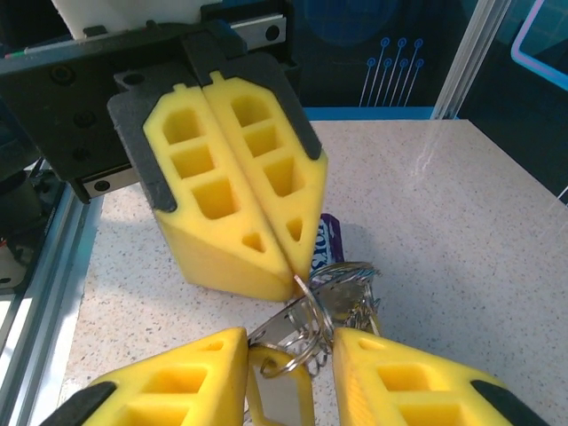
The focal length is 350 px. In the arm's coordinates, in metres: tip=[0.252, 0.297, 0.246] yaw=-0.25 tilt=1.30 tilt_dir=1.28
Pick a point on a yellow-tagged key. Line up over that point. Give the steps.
Yellow-tagged key: pixel (277, 388)
Going straight down, the gripper lands at: (289, 348)
Offset right in the image ~ -0.002 m
Offset up in the image ~ -0.005 m
Image right, in the arm's axes = (cos(yaw), sin(yaw)) = (cos(-0.25), sin(-0.25)) = (0.969, -0.247)
Image up, in the arm's axes = (-sin(yaw), cos(yaw)) = (0.247, 0.969)
Move = offset right * image right + offset up * image up = -0.002 * (0.969, -0.247) + (-0.005) * (0.247, 0.969) = (-0.003, -0.004) m
Goal = tip + move = (0.252, 0.297) + (-0.003, -0.004) = (0.249, 0.293) m
Length of the move = sqrt((-0.003)**2 + (-0.004)**2) = 0.005 m
Lined up before the move (within 0.02 m)? 0.005 < 0.02, so yes
